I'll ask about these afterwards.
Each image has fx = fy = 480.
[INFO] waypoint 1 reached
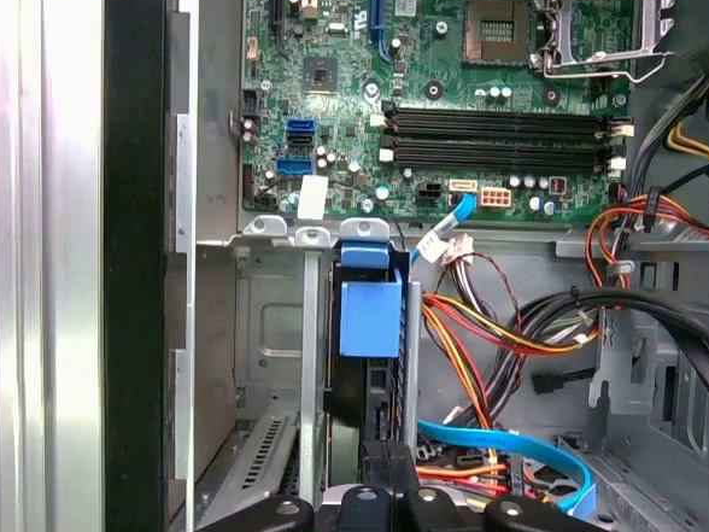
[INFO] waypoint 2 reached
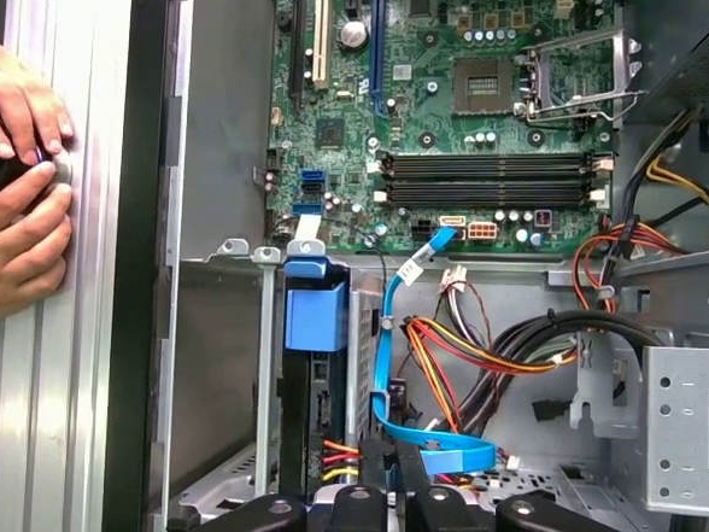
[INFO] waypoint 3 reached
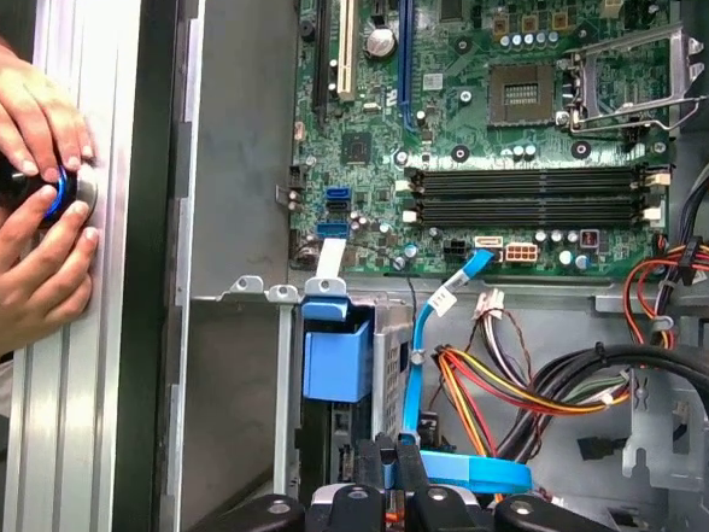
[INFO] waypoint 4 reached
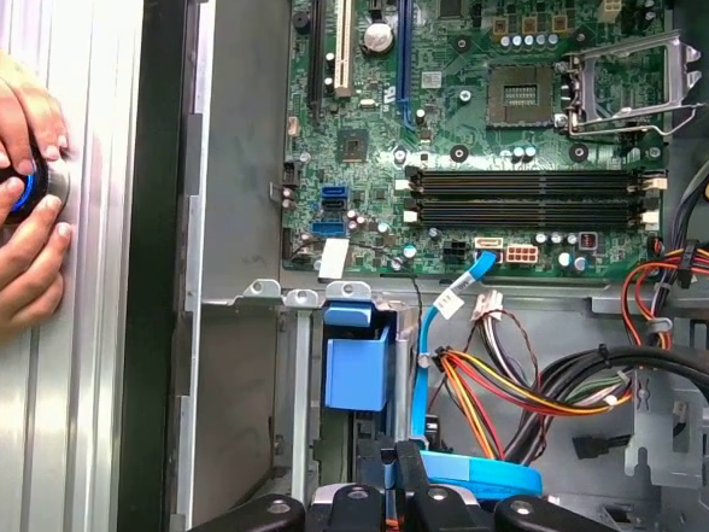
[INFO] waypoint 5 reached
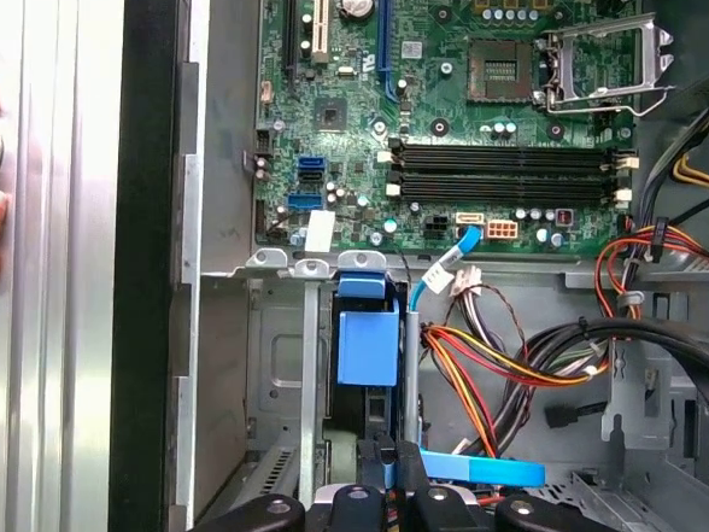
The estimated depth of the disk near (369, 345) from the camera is 16.9 cm.
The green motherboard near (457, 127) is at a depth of 31.0 cm.
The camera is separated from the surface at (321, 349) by 17.6 cm.
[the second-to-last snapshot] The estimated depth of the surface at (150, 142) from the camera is 18.1 cm.
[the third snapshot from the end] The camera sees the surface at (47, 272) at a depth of 38.0 cm.
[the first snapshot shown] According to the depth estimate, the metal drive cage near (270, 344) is 32.1 cm from the camera.
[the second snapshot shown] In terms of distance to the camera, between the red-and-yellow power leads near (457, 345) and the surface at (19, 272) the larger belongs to the surface at (19, 272).
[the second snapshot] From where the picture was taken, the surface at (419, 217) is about 33.9 cm away.
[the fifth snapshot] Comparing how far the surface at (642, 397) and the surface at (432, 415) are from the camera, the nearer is the surface at (642, 397).
